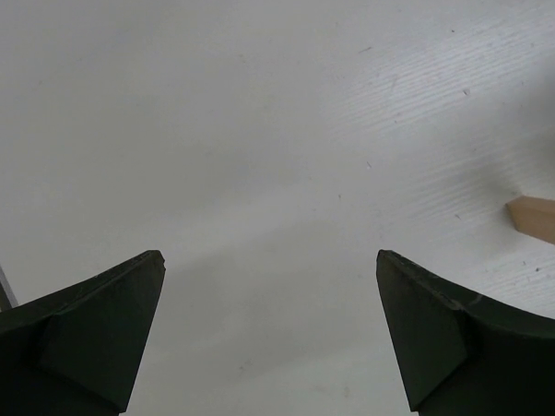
Measured from the camera, the point at [358, 204] is twenty-nine centimetres away.
The distance from the camera to the point at [61, 267] comes out to thirty-four centimetres.
In the depth comparison of the point at [285, 54] and the point at [411, 287], the closer one is the point at [411, 287].
The camera sees the point at [262, 201] at a depth of thirty centimetres.
